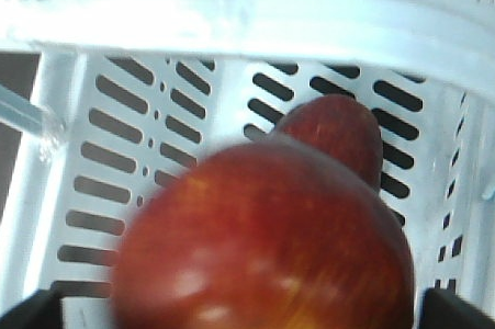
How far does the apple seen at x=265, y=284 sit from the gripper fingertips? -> About 21 mm
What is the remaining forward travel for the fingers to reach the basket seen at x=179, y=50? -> About 16 mm
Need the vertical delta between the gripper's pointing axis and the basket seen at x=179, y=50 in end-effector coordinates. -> 58 mm up
